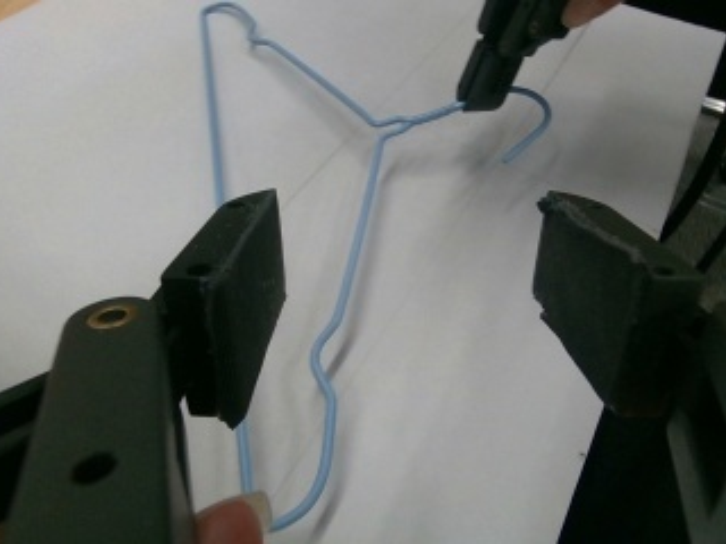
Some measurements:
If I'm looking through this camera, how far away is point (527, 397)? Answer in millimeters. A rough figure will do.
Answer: 232 millimeters
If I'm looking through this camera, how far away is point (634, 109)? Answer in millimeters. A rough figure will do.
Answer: 351 millimeters
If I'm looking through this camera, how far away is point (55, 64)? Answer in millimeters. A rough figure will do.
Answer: 361 millimeters
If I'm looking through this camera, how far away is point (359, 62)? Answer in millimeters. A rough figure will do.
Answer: 374 millimeters
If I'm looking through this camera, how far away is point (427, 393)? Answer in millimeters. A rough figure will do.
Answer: 232 millimeters
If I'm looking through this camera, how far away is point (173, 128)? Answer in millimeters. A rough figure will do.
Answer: 328 millimeters
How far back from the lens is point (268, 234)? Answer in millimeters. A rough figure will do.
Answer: 105 millimeters
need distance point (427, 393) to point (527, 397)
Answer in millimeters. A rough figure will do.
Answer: 48 millimeters
